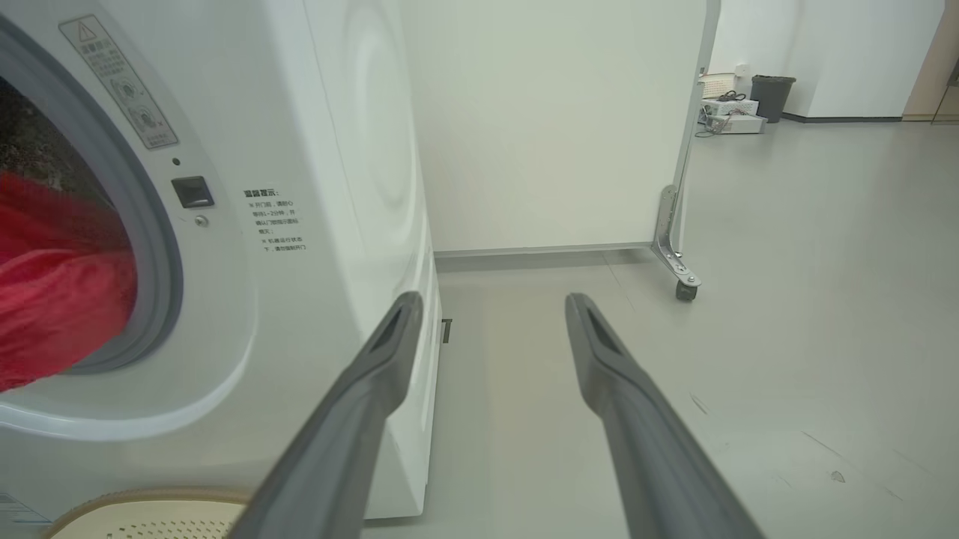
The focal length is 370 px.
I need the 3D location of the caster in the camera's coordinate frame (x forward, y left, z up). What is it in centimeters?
(90.1, -51.0, 3.0)
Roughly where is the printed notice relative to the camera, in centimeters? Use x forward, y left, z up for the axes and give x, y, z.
(24.4, 13.6, 5.8)
